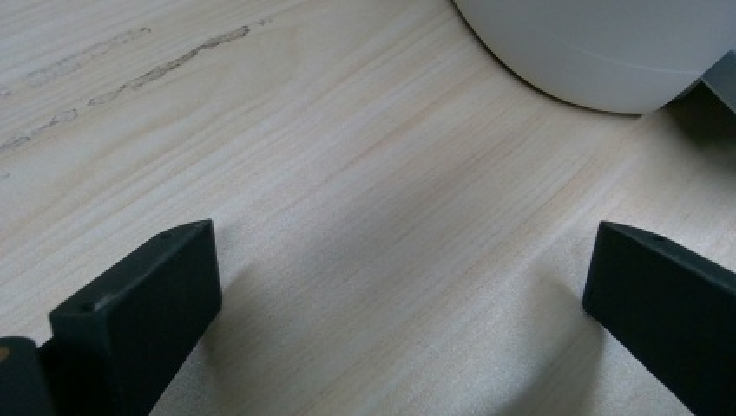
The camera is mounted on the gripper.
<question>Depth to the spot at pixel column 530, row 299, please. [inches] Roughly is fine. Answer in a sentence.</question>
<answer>The spot at pixel column 530, row 299 sits 4 in from the camera.</answer>
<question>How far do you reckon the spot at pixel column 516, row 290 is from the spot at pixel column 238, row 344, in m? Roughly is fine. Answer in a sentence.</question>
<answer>The direct distance between the spot at pixel column 516, row 290 and the spot at pixel column 238, row 344 works out to 0.07 m.</answer>
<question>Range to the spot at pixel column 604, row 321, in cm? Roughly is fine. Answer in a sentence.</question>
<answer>From the viewpoint of this photo, the spot at pixel column 604, row 321 is 8 cm away.</answer>
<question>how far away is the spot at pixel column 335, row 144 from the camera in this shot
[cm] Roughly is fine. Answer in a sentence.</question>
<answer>Looking through the camera, the spot at pixel column 335, row 144 is about 12 cm away.</answer>
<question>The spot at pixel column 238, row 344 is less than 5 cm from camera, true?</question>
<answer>No.</answer>
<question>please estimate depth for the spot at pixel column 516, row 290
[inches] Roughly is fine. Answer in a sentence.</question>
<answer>The spot at pixel column 516, row 290 sits 4 in from the camera.</answer>
